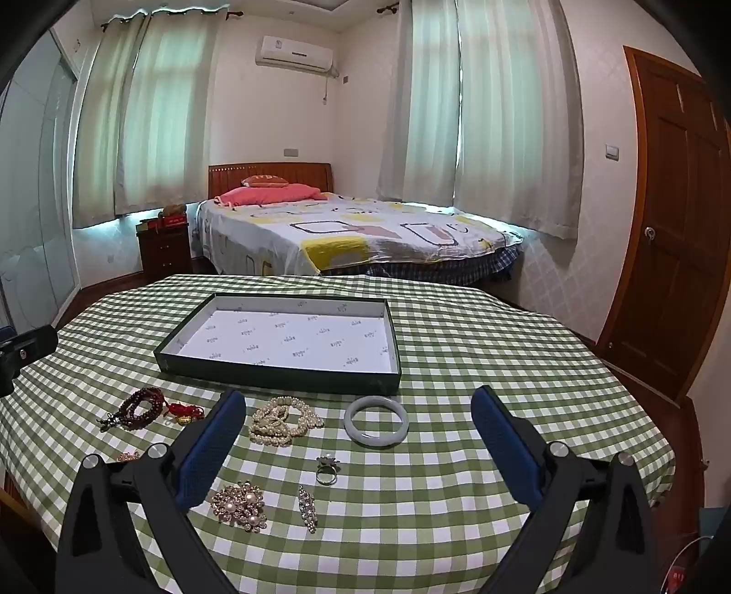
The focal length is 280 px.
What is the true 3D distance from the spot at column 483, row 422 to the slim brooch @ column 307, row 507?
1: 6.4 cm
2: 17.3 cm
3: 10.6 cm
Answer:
2
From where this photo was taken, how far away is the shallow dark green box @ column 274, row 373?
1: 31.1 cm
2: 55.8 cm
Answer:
1
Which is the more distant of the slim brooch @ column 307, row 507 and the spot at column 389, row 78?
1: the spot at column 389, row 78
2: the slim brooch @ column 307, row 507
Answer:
1
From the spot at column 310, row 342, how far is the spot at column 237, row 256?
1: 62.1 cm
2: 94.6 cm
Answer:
2
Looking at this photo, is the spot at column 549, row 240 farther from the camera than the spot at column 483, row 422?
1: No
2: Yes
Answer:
2
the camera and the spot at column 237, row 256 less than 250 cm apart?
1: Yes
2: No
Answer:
1
